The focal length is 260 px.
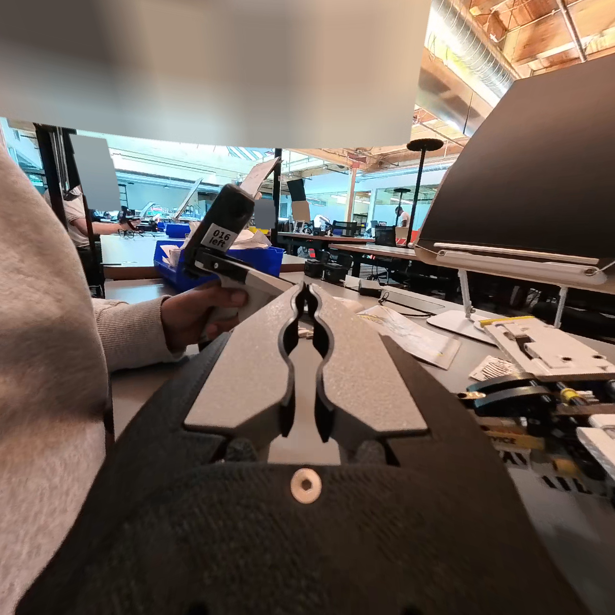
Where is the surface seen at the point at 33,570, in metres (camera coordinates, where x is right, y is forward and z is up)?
(-0.126, 0.119, -0.121)

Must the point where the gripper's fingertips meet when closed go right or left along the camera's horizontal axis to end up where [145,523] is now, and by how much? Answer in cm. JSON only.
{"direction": "left", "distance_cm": 2.8}

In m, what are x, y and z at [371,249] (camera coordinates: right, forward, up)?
(0.544, 2.206, 0.494)

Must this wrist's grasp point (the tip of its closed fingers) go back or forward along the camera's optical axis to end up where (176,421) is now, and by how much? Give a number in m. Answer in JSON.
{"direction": "back", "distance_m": 0.087}

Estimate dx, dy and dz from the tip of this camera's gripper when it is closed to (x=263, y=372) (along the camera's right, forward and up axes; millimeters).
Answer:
(-13, -74, -34)

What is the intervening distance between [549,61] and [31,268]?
591.6 cm

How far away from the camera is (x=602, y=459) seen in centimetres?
11.2

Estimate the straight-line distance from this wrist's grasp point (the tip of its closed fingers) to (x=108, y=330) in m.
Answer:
0.233

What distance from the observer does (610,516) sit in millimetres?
171

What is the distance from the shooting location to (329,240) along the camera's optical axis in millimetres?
2790

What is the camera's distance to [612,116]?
1.246 ft

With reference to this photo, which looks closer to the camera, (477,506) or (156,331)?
(477,506)

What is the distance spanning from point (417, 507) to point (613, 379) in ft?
0.624

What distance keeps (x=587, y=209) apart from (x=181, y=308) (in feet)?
1.771

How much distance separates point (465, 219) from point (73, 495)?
0.591m

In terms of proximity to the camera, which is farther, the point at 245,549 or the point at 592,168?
the point at 592,168

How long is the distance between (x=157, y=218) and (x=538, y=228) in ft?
11.233

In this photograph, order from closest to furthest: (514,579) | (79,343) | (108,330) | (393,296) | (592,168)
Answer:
(514,579) → (79,343) → (108,330) → (592,168) → (393,296)

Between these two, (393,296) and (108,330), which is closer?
(108,330)

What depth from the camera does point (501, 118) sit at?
51.0 centimetres

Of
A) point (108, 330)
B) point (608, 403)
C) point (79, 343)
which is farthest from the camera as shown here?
point (108, 330)

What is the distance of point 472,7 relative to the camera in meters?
2.615

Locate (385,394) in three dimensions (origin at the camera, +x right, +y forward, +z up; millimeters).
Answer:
(22, 72, -24)

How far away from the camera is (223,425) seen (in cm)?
6.4

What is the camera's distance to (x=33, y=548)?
4.86 inches

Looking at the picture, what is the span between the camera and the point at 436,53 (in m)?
2.847

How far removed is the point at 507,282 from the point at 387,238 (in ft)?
8.846
